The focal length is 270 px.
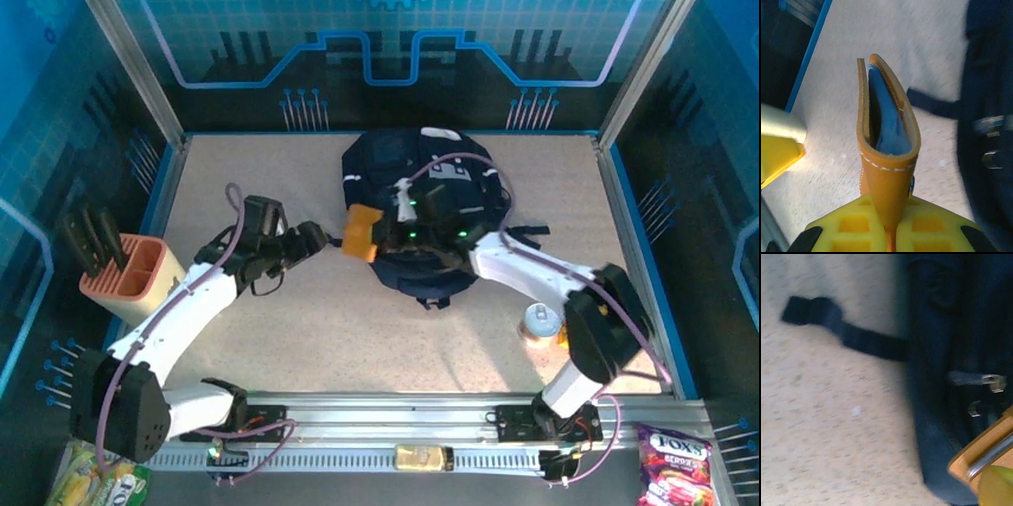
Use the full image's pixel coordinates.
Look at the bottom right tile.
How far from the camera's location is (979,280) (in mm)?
237

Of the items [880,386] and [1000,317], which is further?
[880,386]

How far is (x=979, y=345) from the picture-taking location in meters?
0.229

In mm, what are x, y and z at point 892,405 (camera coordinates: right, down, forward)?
(5, 26, 277)

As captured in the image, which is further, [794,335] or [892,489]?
[892,489]

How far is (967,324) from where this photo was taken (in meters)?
0.236

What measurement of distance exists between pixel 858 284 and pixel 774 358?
0.109 meters

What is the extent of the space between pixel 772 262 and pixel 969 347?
0.176 meters

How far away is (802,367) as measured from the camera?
223mm

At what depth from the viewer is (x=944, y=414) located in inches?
9.54

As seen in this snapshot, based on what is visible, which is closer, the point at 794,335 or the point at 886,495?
the point at 794,335

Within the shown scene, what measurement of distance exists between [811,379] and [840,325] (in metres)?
0.052

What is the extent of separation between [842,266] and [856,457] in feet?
0.587

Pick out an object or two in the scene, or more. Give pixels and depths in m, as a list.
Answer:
- zipper pulls [980,380]: 0.227 m
- loose strap [845,334]: 0.244 m

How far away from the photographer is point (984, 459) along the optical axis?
0.151 metres

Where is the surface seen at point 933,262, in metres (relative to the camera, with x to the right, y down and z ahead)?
(0.040, -0.103, 0.239)

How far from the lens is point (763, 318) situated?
0.674 feet

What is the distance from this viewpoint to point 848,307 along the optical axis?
0.250 meters
